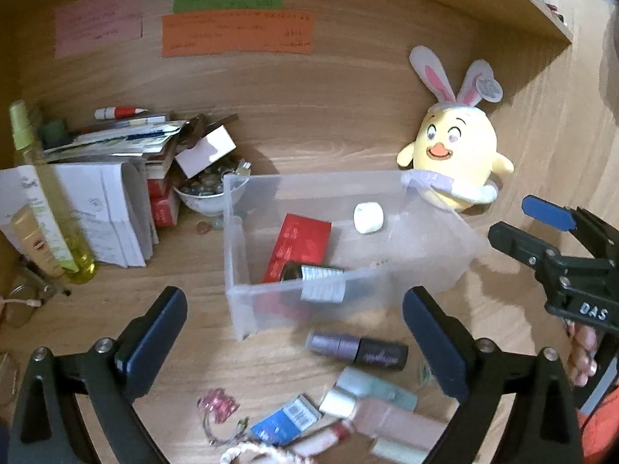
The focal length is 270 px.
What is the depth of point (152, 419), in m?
0.15
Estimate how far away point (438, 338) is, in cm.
7.4
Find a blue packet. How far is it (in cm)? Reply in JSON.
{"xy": [285, 419], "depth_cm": 16.0}
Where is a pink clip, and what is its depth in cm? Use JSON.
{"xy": [217, 404], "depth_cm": 17.0}
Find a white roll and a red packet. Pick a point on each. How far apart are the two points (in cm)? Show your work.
White roll: pixel (368, 218), depth ≈ 33.0 cm
Red packet: pixel (298, 244), depth ≈ 29.5 cm
Offset in the image plane ≈ 9.4 cm
Depth offset = 33.0 - 29.5 = 3.5 cm
Total distance = sqrt(offset in the image plane^2 + depth offset^2) = sqrt(9.4^2 + 3.5^2) = 10.0 cm
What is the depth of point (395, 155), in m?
0.48
